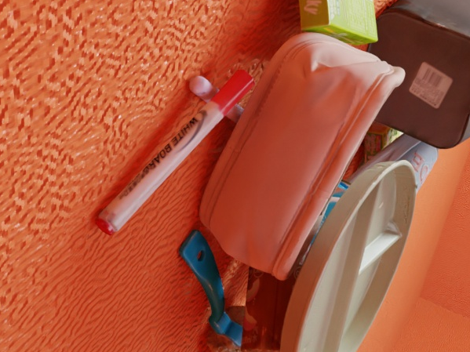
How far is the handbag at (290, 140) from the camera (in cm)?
63.8
